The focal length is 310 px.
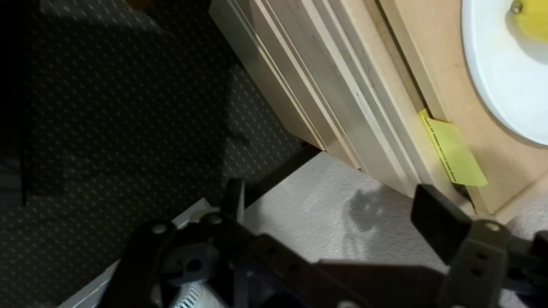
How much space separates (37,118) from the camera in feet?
2.771

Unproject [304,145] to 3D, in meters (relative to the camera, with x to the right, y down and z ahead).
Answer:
(0.102, -0.034, 1.046)

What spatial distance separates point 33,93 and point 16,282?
56.5 cm

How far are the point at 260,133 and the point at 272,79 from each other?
339 millimetres

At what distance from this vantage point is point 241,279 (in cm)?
9.6

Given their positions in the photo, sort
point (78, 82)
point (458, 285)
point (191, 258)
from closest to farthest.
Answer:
point (458, 285) < point (191, 258) < point (78, 82)

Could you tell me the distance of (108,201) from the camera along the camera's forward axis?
3.084 feet

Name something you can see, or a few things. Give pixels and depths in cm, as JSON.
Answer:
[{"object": "yellow note", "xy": [456, 152], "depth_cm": 30.8}, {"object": "drawer", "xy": [393, 81], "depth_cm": 29.6}]

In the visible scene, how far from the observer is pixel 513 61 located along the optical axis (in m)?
0.272

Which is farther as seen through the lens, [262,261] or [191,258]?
[191,258]

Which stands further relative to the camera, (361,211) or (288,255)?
(361,211)

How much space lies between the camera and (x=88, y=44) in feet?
2.719

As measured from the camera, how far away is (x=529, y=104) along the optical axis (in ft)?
0.946

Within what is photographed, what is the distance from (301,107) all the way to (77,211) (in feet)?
2.467

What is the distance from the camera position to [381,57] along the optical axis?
28.7 cm

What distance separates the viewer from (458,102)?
0.927 ft

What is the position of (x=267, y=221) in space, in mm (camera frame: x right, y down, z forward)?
(-16, 174, 825)

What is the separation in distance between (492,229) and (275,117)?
0.908 metres
